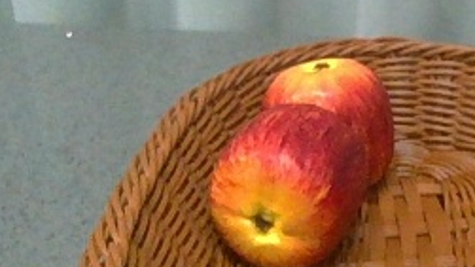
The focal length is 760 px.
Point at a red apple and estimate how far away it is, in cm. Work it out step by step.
Position in the image: (339, 86)
Opposite edges: (289, 66), (393, 142)
Size in the image = sqrt((393 - 289)**2 + (142 - 66)**2) = 129 px
Actual size ~ 6.4 cm
Distance = focal length * actual size / size in the image = 760 * 6.4 / 129 = 37.7 cm
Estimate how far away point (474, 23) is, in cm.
68.5
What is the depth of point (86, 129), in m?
0.49
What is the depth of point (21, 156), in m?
0.46
